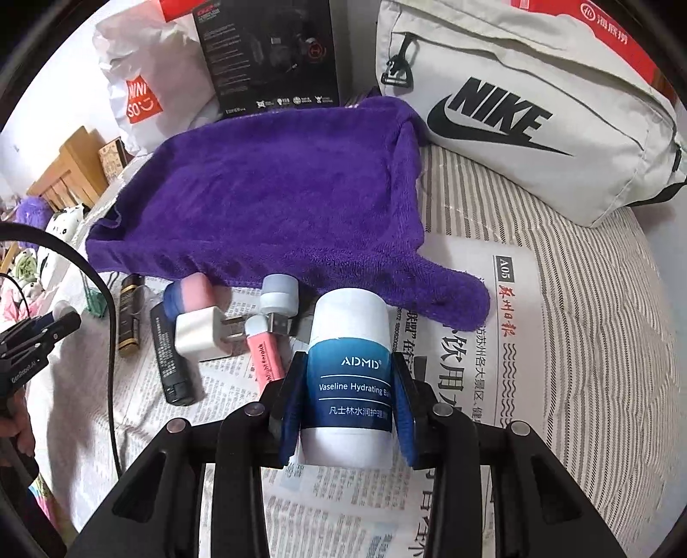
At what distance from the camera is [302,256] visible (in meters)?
0.138

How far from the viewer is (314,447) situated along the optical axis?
7.8 centimetres

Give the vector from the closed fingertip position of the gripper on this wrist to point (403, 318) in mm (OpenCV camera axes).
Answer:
(32, -21, 26)

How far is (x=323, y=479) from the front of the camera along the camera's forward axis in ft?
0.364

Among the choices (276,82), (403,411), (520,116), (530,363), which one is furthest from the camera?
(276,82)

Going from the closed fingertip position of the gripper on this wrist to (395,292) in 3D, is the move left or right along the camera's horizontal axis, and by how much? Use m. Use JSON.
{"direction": "right", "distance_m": 0.024}

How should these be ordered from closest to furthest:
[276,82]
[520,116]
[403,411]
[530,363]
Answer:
[403,411]
[530,363]
[520,116]
[276,82]

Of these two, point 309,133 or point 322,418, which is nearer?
point 322,418

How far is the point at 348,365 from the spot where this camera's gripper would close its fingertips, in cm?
4.1

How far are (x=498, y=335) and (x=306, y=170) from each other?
8.35 inches

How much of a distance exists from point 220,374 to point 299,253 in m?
0.090

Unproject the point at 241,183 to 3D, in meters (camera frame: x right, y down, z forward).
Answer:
(-0.107, -0.109, 0.232)

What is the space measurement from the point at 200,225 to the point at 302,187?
9.9 centimetres

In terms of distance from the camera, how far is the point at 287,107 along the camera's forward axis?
0.327 metres

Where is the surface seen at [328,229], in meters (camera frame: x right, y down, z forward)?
(-0.015, -0.046, 0.189)

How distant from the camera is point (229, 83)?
0.287 m

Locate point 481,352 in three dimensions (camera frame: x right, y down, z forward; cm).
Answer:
(7.8, 3.5, 13.9)

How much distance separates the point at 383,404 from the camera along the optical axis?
87 mm

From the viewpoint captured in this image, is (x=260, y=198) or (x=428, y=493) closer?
(x=428, y=493)

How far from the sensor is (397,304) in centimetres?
15.5

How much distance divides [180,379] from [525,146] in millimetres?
323

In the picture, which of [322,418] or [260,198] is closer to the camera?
[322,418]

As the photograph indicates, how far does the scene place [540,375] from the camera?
4.95 inches

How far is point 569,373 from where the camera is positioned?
12.5cm

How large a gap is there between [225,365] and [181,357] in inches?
1.28

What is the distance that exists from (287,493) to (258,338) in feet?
0.296

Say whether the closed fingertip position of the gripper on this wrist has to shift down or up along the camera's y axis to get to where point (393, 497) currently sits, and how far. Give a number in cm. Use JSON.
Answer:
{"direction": "down", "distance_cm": 6.7}
